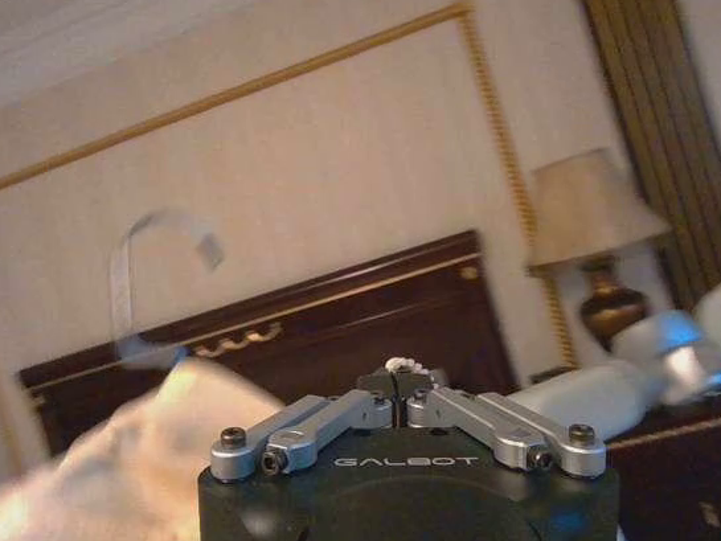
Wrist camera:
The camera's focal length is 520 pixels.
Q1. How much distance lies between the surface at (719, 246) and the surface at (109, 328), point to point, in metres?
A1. 2.320 metres

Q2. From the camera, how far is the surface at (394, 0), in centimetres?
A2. 190.2 centimetres

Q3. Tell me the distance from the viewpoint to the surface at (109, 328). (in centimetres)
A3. 217.6 centimetres

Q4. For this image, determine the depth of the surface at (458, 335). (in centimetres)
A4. 188.6 centimetres

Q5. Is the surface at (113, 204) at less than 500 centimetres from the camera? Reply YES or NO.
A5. YES

